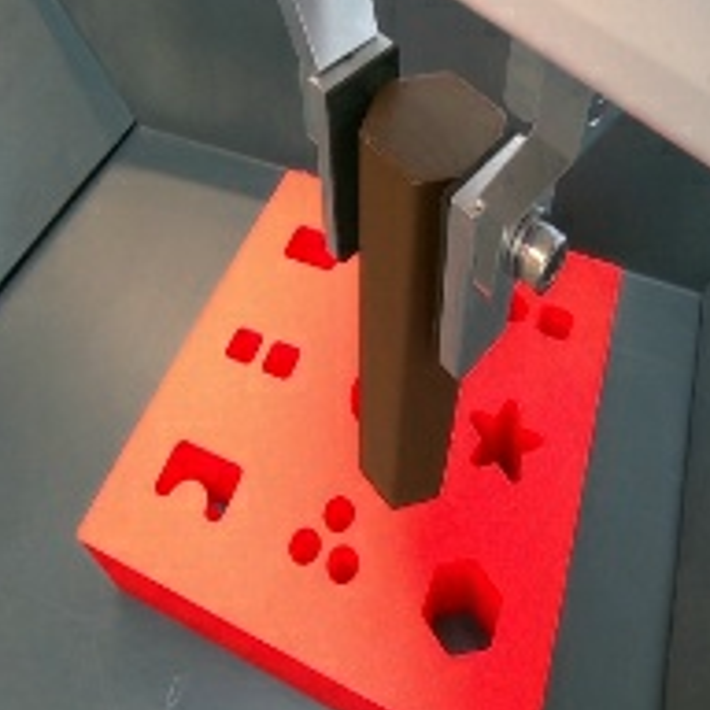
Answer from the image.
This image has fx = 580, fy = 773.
- point (386, 194) camera distance (metres): 0.133
- estimated depth of point (327, 549) (metres): 0.275
- point (153, 534) observed depth (metres): 0.289
